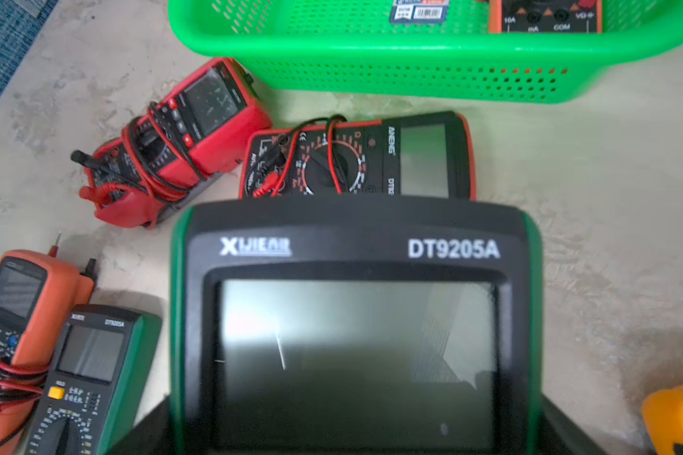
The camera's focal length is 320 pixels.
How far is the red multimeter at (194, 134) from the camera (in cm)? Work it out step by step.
True size ≈ 16.5 cm
Edges: (93, 202), (255, 94)
Size in the image = √((255 − 93)² + (202 − 94)²) = 195 px
Depth = focal length × true size / size in the image = 320 × 16.5 / 195 = 27.1 cm
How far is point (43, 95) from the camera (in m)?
0.450
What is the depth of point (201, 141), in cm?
28.2
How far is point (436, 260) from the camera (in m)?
0.065
